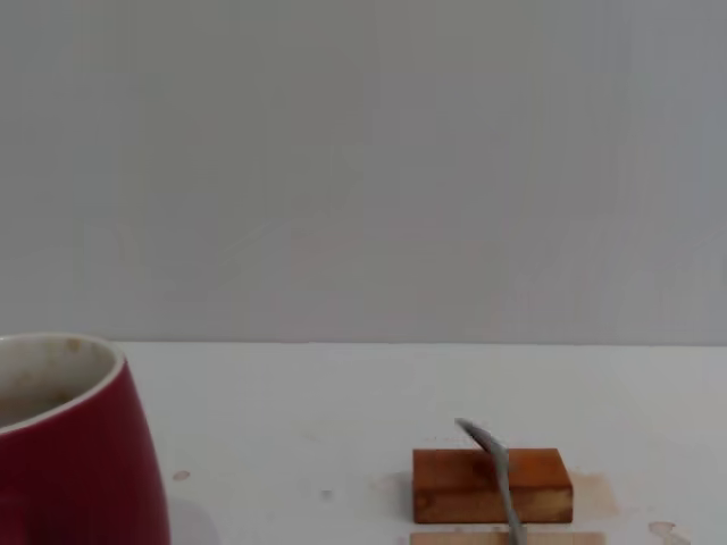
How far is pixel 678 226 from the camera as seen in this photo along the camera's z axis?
413 mm

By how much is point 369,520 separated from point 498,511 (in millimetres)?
50

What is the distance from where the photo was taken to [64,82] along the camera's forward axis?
41.0 cm

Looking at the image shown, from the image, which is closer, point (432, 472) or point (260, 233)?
point (432, 472)

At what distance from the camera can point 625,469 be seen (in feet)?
0.999

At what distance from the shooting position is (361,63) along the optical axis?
1.293 feet

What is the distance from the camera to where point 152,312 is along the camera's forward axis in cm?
45.6

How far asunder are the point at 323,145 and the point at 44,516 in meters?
0.278

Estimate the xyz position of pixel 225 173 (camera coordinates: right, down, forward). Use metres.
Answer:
(-0.089, -0.062, 0.421)

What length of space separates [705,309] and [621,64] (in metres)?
0.159

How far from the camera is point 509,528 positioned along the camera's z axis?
0.856ft

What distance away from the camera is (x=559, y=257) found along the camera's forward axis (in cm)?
42.4

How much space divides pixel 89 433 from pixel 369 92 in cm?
27.1

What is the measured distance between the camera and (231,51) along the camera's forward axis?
397 mm

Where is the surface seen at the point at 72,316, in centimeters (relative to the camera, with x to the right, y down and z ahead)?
(-19.9, 2.8, 46.2)

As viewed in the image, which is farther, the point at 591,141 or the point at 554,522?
the point at 591,141

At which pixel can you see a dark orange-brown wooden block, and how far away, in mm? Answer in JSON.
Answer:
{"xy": [491, 485], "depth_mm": 266}

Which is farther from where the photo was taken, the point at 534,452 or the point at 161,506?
the point at 534,452
